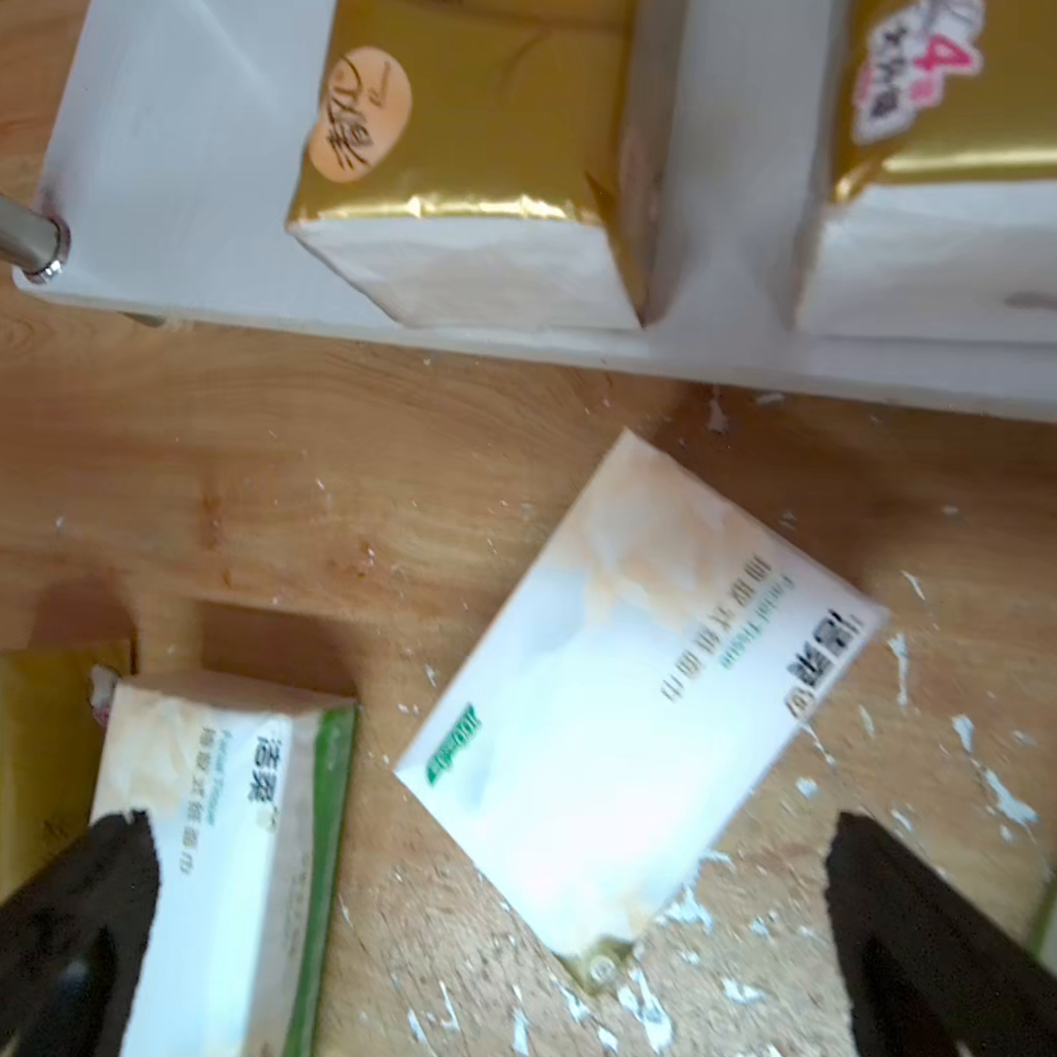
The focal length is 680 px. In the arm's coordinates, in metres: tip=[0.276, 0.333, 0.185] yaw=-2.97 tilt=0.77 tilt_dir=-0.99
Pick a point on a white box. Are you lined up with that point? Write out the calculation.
White box: pixel (671, 640)
Going straight down, the gripper lands at: (645, 745)
Offset right in the picture ≈ 0.009 m
Offset up in the picture ≈ 0.029 m
Picture right, in the arm's axes = (cos(yaw), sin(yaw)) = (cos(-2.97), sin(-2.97)) = (-0.985, -0.171)
Picture up, in the arm's axes = (-sin(yaw), cos(yaw)) = (0.171, -0.985)
Move = offset right × picture right + offset up × picture up = 0.009 × (-0.985, -0.171) + 0.029 × (0.171, -0.985) = (-0.004, -0.030) m
New position = tip + move = (0.276, 0.333) + (-0.004, -0.030) = (0.272, 0.303) m
Distance to move = √((-0.004)² + (-0.030)²) = 0.030 m
Lined up (within 0.02 m)? 0.030 ≥ 0.02, so no
